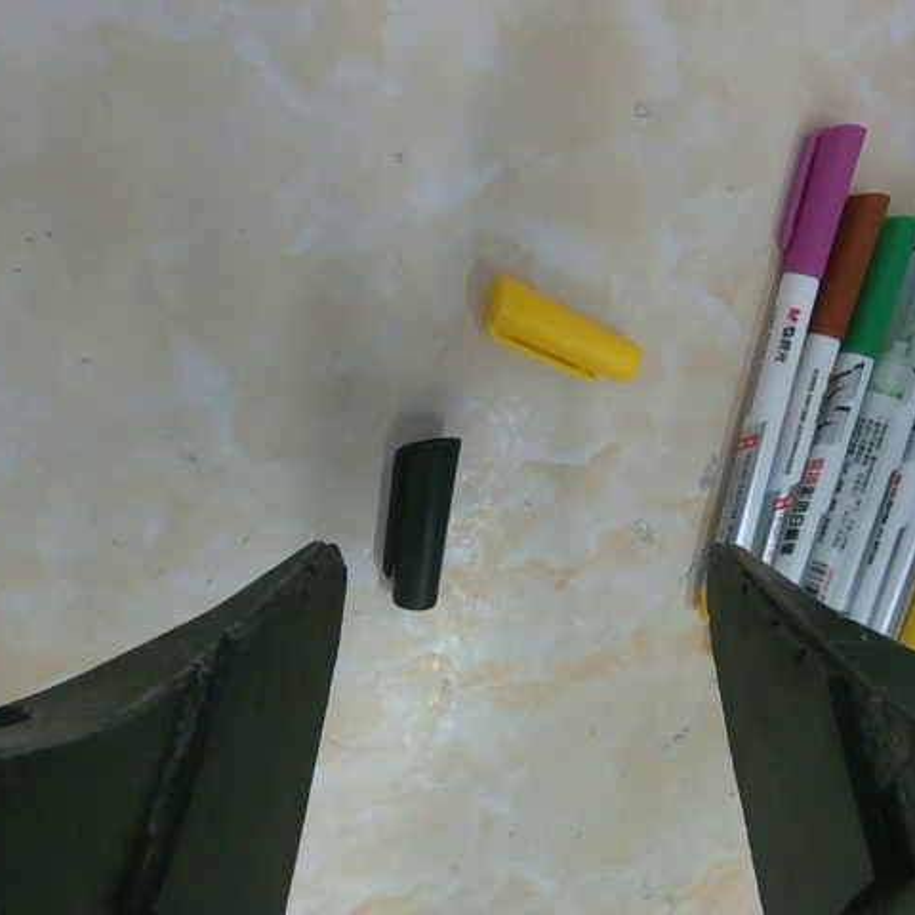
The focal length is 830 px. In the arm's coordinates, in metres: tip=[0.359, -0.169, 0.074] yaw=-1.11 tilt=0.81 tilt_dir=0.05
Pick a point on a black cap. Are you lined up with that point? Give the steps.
Black cap: pixel (427, 458)
Spot straight below the gripper: (442, 512)
Gap right in the image: about -0.004 m
Gap up in the image: about 0.013 m
Image right, in the arm's axes = (cos(yaw), sin(yaw)) = (cos(-1.11), sin(-1.11)) = (0.445, -0.896)
Image up, in the arm's axes = (-sin(yaw), cos(yaw)) = (0.896, 0.445)
Move = gap right * image right + gap up * image up = -0.004 * (0.445, -0.896) + 0.013 * (0.896, 0.445) = (0.010, 0.009) m
Goal = tip + move = (0.359, -0.169) + (0.010, 0.009) = (0.369, -0.160) m
Distance to move = sqrt(0.010^2 + 0.009^2) = 0.013 m
Lined up (within 0.02 m)? 0.013 < 0.02, so yes
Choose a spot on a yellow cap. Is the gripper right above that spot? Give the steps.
Yellow cap: pixel (534, 325)
Spot straight below the gripper: (442, 512)
Gap right in the image: about 0.022 m
Gap up in the image: about 0.044 m
Image right, in the arm's axes = (cos(yaw), sin(yaw)) = (cos(-1.11), sin(-1.11)) = (0.445, -0.896)
Image up, in the arm's axes = (-sin(yaw), cos(yaw)) = (0.896, 0.445)
Move = gap right * image right + gap up * image up = 0.022 * (0.445, -0.896) + 0.044 * (0.896, 0.445) = (0.049, 0.000) m
Goal = tip + move = (0.359, -0.169) + (0.049, 0.000) = (0.408, -0.169) m
Distance to move = sqrt(0.049^2 + 0.000^2) = 0.049 m
Lined up (within 0.02 m)? 0.049 >= 0.02, so no
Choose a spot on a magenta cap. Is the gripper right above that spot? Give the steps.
Magenta cap: pixel (832, 147)
Spot straight below the gripper: (442, 512)
Gap right in the image: about 0.108 m
Gap up in the image: about 0.092 m
Image right, in the arm's axes = (cos(yaw), sin(yaw)) = (cos(-1.11), sin(-1.11)) = (0.445, -0.896)
Image up, in the arm's axes = (-sin(yaw), cos(yaw)) = (0.896, 0.445)
Move = gap right * image right + gap up * image up = 0.108 * (0.445, -0.896) + 0.092 * (0.896, 0.445) = (0.130, -0.056) m
Goal = tip + move = (0.359, -0.169) + (0.130, -0.056) = (0.489, -0.225) m
Distance to move = sqrt(0.130^2 + (-0.056)^2) = 0.142 m
Lined up (within 0.02 m)? 0.142 >= 0.02, so no
